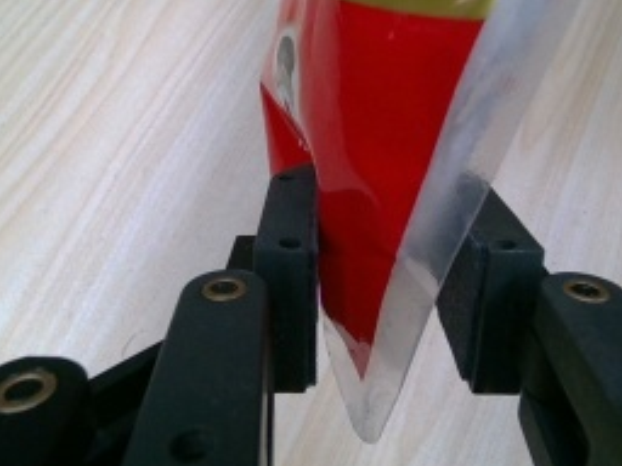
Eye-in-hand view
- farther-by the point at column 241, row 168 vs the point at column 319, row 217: 14 centimetres
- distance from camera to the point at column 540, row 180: 23 centimetres
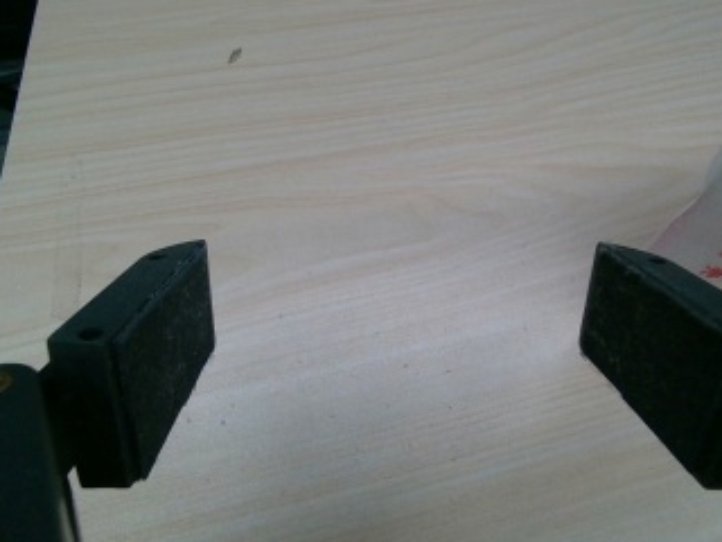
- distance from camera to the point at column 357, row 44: 28 centimetres
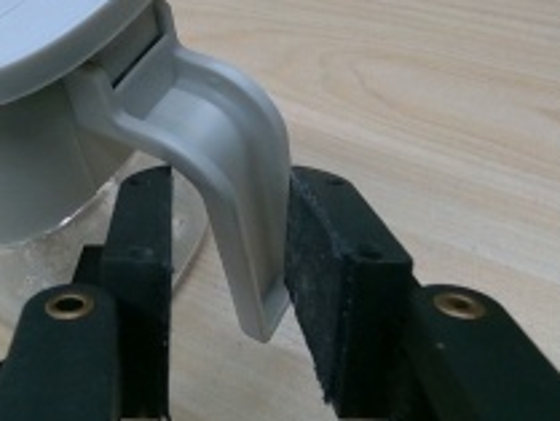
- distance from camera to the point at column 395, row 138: 22 centimetres
